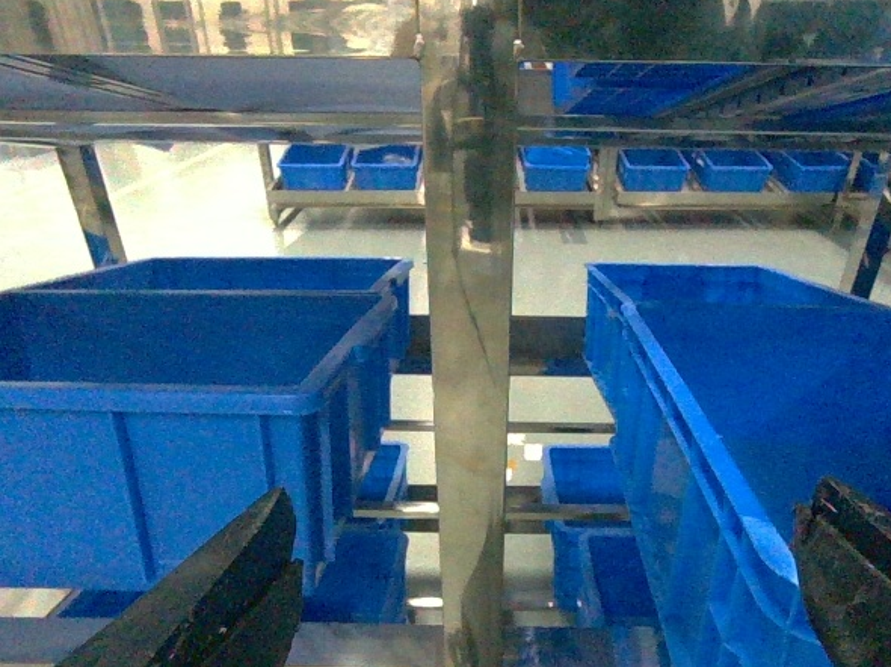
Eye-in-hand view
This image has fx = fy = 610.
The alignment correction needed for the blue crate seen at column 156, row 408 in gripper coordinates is 232 mm left and 156 mm down.
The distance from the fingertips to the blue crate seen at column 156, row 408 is 383 mm.
